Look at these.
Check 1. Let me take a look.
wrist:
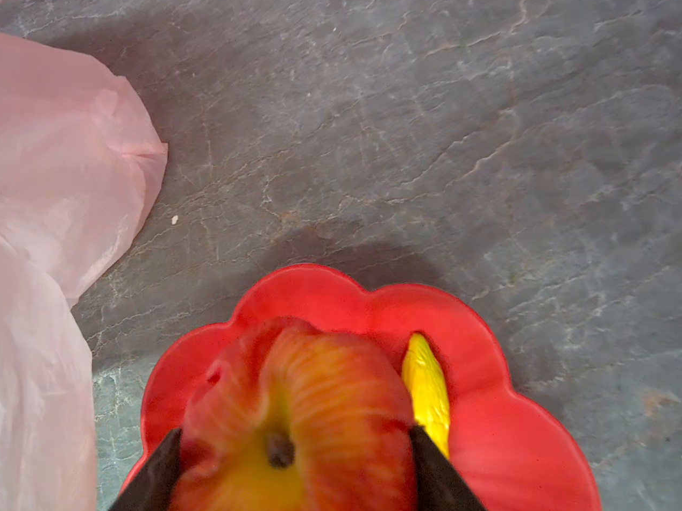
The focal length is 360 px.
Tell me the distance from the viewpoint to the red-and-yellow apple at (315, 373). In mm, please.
84

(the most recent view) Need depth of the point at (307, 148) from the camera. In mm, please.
295

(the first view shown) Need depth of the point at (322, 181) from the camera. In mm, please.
289

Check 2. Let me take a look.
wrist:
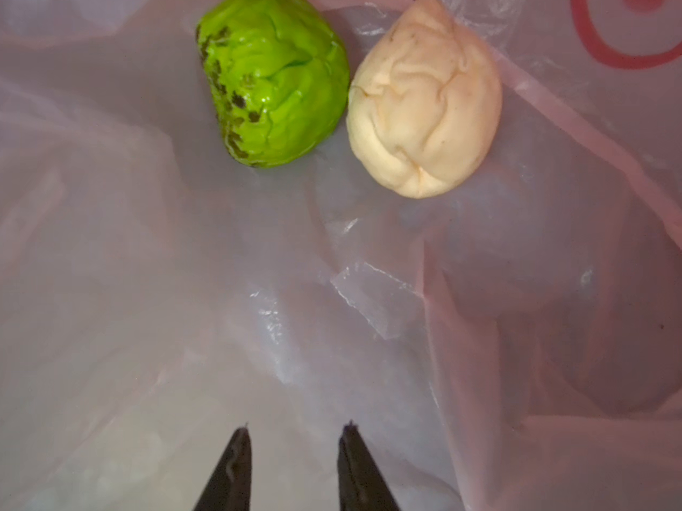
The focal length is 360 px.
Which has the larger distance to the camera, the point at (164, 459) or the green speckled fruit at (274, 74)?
point at (164, 459)

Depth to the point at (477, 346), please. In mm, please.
197

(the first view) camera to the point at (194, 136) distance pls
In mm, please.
302

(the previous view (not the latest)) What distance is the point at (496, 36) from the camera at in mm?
309

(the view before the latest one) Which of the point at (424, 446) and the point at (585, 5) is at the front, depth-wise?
point at (424, 446)

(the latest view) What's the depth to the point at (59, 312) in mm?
176

